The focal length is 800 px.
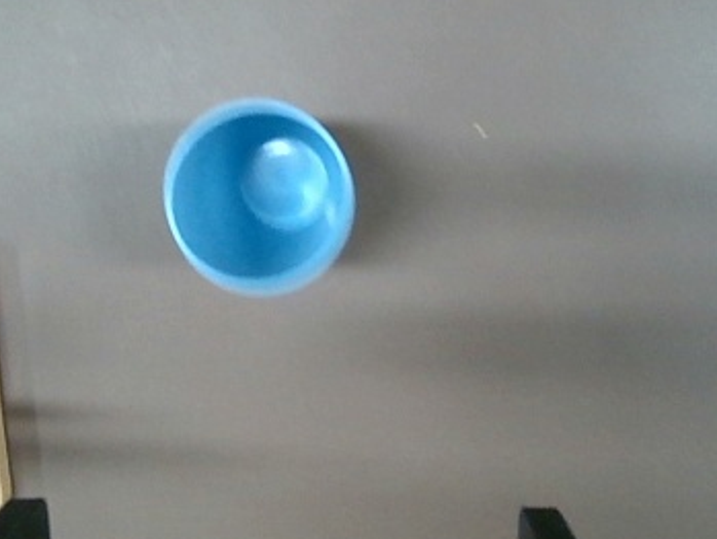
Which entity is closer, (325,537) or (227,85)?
(227,85)

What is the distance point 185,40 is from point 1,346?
203mm

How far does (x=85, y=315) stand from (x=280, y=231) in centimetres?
12.3

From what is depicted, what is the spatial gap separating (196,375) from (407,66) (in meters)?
0.206

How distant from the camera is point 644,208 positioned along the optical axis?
0.431m

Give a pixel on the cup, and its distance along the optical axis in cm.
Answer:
(261,196), 42.8 cm

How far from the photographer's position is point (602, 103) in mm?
422

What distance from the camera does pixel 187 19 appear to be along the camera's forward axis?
1.367 feet

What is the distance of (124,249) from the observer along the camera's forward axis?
43.8 centimetres

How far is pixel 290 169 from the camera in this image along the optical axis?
1.394 feet

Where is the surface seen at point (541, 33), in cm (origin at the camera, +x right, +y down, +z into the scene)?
(9.6, -12.3, 41.7)

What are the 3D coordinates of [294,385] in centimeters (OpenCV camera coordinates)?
(-3.6, 6.5, 45.0)

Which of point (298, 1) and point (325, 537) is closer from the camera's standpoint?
point (298, 1)

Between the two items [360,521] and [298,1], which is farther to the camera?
[360,521]

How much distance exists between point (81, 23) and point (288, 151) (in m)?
0.131

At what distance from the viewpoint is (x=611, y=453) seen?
1.491 ft

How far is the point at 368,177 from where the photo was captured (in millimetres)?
430

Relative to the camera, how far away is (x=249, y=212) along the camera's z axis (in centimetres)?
42.6
